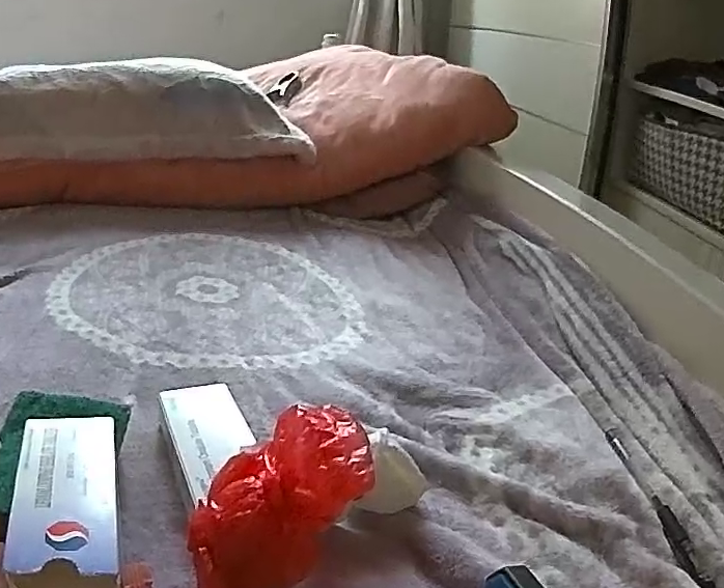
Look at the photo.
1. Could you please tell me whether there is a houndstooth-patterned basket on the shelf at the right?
Yes, there is a houndstooth-patterned basket on the shelf at the right.
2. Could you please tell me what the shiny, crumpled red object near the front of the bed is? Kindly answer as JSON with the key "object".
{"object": "plastic bag"}
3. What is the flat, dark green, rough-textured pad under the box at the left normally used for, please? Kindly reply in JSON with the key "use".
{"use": "scrubbing and cleaning dishes or surfaces"}
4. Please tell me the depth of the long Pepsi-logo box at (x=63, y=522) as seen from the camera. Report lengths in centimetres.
Somewhere near 22 cm.
